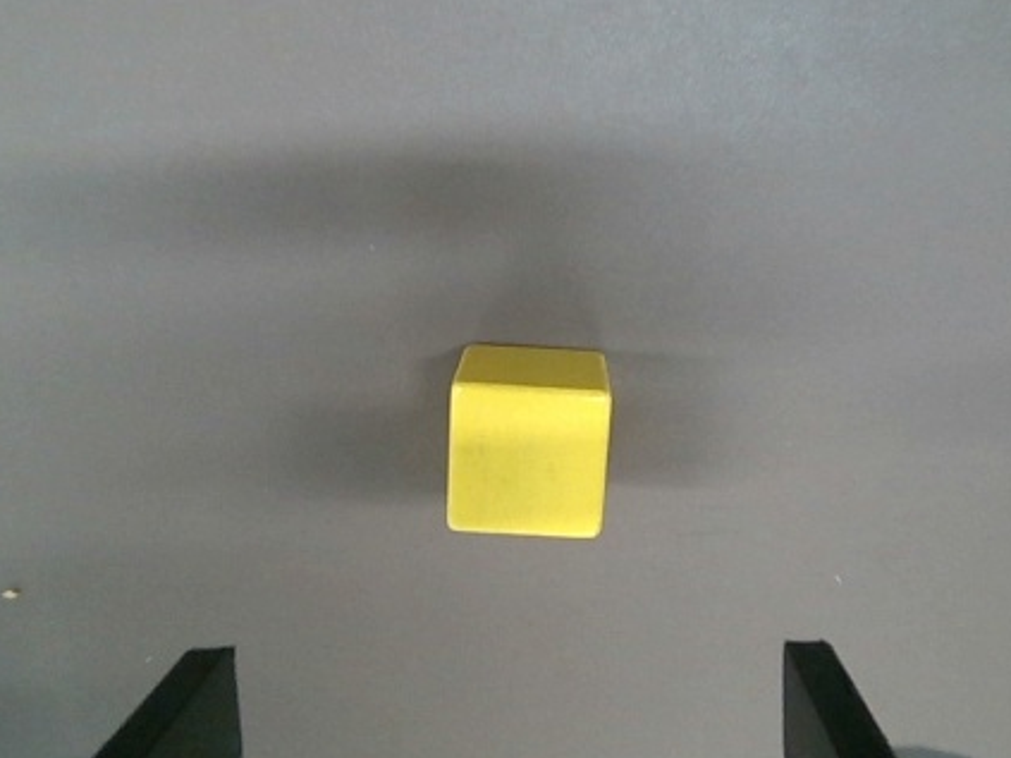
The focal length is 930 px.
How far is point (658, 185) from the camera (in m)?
0.319
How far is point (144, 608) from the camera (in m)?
0.358
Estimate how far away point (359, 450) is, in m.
0.343
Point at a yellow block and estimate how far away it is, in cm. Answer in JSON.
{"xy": [527, 405], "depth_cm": 29.3}
